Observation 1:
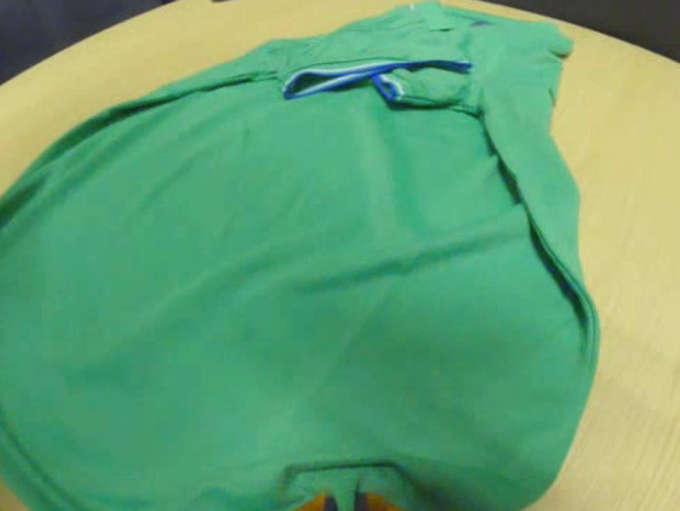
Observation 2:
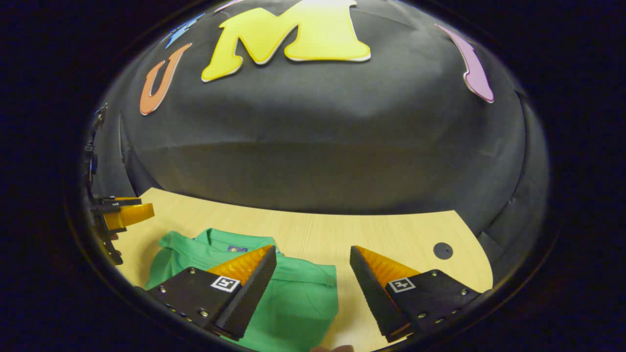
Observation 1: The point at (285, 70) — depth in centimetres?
33.9 centimeters.
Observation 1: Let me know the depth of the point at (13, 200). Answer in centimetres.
26.0 centimeters.
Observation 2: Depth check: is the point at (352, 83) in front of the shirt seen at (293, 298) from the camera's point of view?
No.
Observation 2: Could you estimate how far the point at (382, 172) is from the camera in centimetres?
29.3 centimeters.
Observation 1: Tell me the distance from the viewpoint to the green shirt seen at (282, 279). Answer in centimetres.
19.7 centimeters.
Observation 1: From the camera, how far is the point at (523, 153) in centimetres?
24.5 centimeters.
